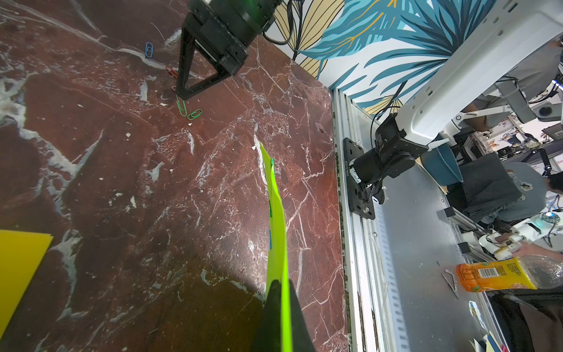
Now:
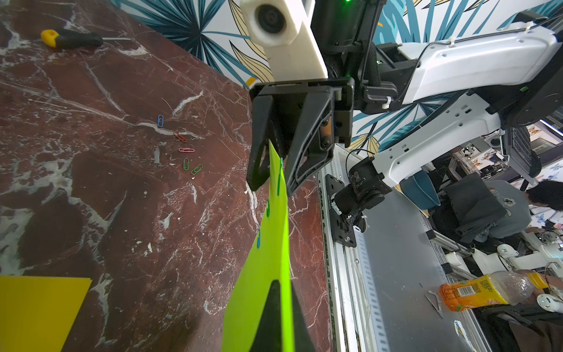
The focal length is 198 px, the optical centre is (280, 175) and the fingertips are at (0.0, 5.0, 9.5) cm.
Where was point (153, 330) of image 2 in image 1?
[136, 301]
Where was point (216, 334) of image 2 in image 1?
[216, 308]
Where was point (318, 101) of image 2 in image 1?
out of view
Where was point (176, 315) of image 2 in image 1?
[167, 285]
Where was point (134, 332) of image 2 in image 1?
[111, 303]
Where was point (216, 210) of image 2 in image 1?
[217, 165]
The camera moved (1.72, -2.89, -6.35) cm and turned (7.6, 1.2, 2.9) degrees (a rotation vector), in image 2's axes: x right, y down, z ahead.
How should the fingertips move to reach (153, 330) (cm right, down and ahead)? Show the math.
Same point in image 1: (136, 301)
Lens distortion: small
Without the rotation = (136, 301) rotated by (-7.6, -1.2, -2.9) degrees = (122, 353)
Disparity in x = 122 - 153 = -31 px
Pixels from centre = 122 - 280 = -158 px
Depth = (focal length * move right - pixels from centre * move ahead) / disparity = (198 * 1.72 - (-158) * (-6.35)) / (-31) = (340.56 - 1003.3) / (-31) = -662.74 / (-31) = 21.4 cm
Right of the camera: about -13.9 cm
Down from the camera: about 15.8 cm
Offset = (right, down, depth) - fingertips = (-13.9, 15.8, 21.4) - (0.0, 5.0, 9.5) = (-13.9, 10.8, 11.9) cm
Between the fingers? no
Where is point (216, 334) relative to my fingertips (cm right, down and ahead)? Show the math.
Same point in image 1: (216, 308)
Lens distortion: small, but non-square pixels can throw off triangulation
Depth by eye: about 24.8 cm
Right of the camera: about -8.1 cm
Down from the camera: about 18.8 cm
Offset = (right, down, depth) - fingertips = (-8.1, 18.8, 24.8) - (0.0, 5.0, 9.5) = (-8.1, 13.8, 15.3) cm
Between the fingers? no
